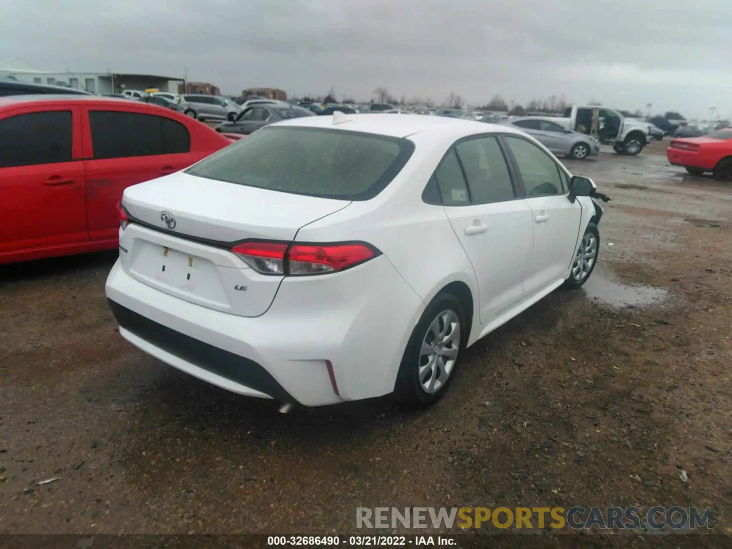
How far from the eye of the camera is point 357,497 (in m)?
2.51

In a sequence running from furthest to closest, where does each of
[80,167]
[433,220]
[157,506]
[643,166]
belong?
[643,166] → [80,167] → [433,220] → [157,506]

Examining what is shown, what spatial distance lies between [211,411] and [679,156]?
16825mm

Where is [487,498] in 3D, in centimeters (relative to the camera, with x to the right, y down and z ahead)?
(55, 103, 255)

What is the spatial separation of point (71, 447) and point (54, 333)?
148 centimetres

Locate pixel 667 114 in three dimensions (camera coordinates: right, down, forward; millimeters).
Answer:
(38526, -20419, 71312)

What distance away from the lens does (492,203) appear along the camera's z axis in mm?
3480

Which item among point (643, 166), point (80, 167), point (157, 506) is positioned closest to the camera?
point (157, 506)

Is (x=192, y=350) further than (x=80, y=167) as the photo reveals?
No

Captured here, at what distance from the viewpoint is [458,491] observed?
2.59 meters

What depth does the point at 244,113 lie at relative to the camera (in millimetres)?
17109

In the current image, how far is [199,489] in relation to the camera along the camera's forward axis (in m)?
2.50

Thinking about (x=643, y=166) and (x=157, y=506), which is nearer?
(x=157, y=506)

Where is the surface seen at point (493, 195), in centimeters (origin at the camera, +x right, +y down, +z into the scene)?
(81, -50, 355)

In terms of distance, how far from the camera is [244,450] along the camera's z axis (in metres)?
2.78

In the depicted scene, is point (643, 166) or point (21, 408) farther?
point (643, 166)

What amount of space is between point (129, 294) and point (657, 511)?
9.01 ft

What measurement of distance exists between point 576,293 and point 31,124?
5045 millimetres

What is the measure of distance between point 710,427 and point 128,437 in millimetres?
3205

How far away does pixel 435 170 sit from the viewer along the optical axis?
121 inches

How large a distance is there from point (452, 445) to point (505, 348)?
1364mm

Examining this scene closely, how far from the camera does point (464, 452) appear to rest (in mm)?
2869

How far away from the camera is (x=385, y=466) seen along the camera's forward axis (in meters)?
2.73
